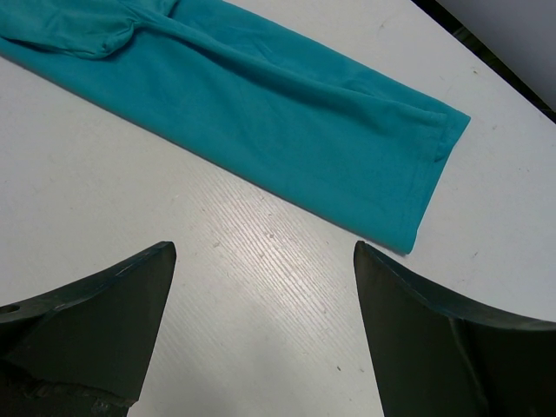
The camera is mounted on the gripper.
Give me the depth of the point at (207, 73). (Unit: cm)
39.2 cm

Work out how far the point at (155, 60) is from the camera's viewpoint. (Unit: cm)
39.5 cm

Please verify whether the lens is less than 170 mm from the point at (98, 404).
yes

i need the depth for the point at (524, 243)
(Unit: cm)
36.5 cm

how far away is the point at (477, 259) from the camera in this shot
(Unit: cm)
35.5 cm

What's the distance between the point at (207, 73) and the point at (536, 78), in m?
0.422 m

